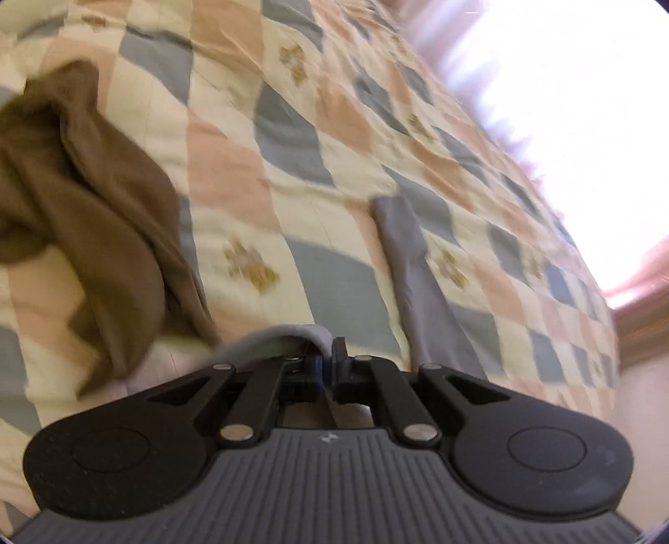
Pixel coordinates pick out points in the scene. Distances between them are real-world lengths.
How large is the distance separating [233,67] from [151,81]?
131 millimetres

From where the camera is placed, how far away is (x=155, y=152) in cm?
29.2

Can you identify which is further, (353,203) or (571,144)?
(571,144)

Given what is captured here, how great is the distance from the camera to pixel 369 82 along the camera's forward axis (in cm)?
54.0

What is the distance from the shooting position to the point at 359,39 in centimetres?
51.0

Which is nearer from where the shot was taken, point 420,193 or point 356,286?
point 356,286

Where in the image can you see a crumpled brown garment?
(96,210)

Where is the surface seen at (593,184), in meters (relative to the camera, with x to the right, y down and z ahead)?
(1.342, -0.447, 1.149)

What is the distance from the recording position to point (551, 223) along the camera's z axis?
792 mm

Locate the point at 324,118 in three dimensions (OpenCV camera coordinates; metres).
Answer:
(-0.016, -0.256, 0.476)

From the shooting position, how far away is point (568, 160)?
116.8 cm

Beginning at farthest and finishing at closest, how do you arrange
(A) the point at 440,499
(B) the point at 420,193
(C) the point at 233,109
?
(B) the point at 420,193
(C) the point at 233,109
(A) the point at 440,499

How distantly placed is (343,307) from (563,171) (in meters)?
1.546

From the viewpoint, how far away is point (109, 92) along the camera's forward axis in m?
0.240

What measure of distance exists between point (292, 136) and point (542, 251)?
69.5 centimetres

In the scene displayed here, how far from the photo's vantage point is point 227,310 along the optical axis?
0.319m

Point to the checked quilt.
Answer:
(293, 176)

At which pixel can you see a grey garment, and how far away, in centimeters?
(412, 268), 45.8 centimeters

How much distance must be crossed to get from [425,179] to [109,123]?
1.693 ft

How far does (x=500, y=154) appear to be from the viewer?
0.765 m
